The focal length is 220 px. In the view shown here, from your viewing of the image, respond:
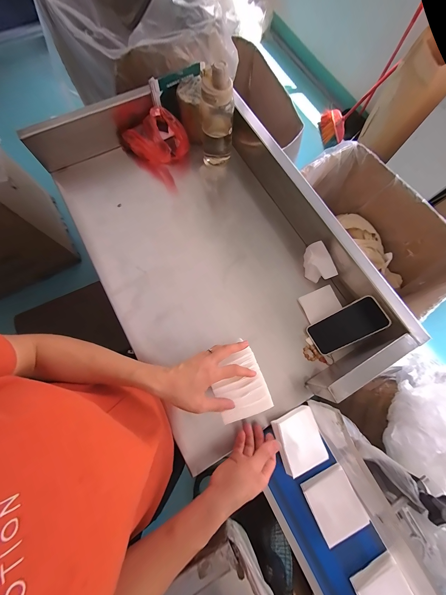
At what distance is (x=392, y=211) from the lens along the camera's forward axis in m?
0.816

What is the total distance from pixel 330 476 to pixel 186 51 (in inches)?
42.86

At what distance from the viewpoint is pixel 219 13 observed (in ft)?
2.001

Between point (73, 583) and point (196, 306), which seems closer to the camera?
point (73, 583)

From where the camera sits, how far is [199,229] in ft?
1.920

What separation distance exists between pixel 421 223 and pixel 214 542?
1030mm

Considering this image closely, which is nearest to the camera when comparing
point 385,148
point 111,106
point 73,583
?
point 73,583

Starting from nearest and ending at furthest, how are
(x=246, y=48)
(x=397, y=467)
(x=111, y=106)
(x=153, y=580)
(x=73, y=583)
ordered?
(x=73, y=583) → (x=153, y=580) → (x=397, y=467) → (x=111, y=106) → (x=246, y=48)

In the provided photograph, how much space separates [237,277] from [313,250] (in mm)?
191

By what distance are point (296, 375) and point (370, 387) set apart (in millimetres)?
622

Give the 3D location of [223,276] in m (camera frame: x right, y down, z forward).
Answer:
(0.002, -0.054, 0.568)

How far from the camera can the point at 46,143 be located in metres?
0.570

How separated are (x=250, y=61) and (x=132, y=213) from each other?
116.8cm

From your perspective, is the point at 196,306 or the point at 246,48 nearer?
the point at 196,306

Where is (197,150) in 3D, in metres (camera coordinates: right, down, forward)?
(-0.075, -0.428, 0.650)

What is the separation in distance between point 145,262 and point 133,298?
0.294ft

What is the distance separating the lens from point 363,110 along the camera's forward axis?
1.713 meters

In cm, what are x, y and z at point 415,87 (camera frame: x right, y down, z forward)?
(96.0, -104.5, 111.0)

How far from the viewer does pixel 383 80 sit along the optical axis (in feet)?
4.653

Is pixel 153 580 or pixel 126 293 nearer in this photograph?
pixel 153 580

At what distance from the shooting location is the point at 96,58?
789mm

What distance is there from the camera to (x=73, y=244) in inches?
62.10

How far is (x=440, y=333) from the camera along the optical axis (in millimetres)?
1631
